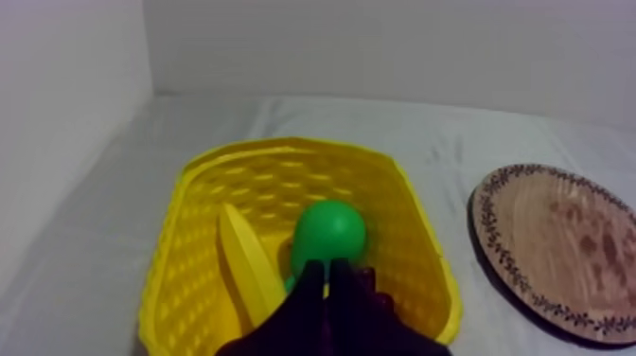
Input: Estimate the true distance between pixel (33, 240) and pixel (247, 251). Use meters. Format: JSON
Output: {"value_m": 0.298}
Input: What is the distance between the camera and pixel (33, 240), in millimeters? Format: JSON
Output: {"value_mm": 346}
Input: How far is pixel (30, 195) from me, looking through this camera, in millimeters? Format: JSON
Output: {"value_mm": 346}
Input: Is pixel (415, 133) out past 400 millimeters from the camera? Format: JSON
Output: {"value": true}
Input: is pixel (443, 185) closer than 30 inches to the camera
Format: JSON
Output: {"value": true}
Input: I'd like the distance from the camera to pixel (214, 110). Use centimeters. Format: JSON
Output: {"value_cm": 63.8}
